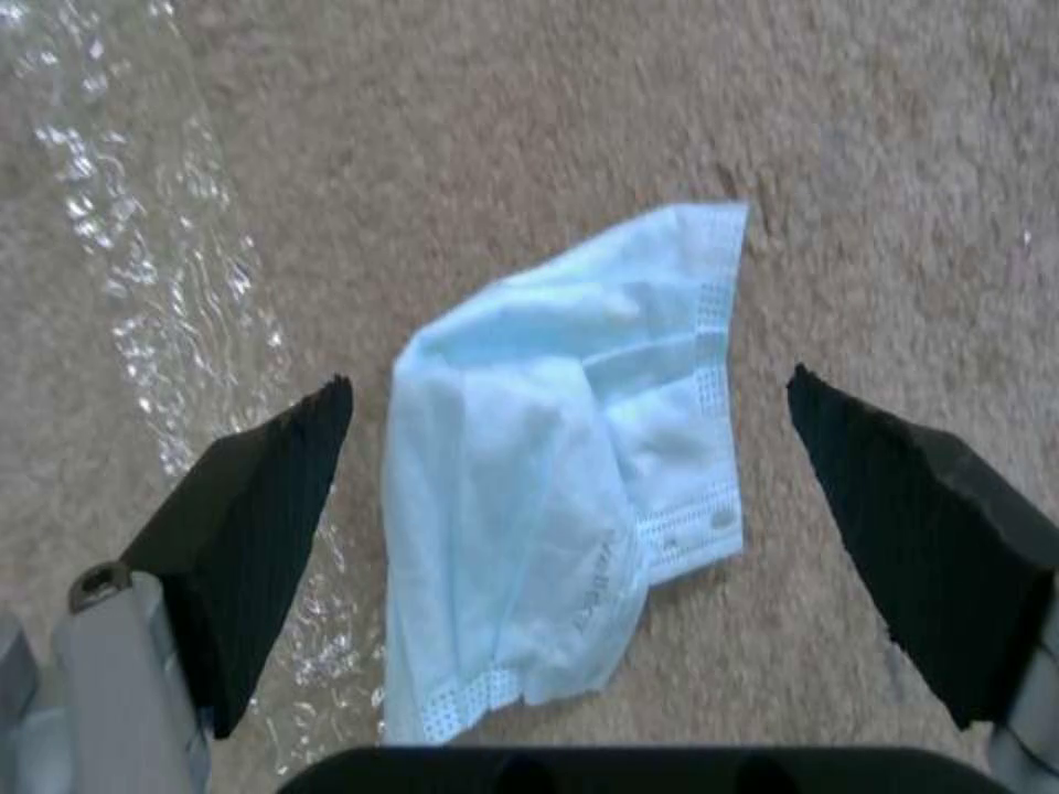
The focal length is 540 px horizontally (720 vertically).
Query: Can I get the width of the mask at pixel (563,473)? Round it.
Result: roughly 11 cm
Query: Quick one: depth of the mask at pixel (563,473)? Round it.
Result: roughly 15 cm
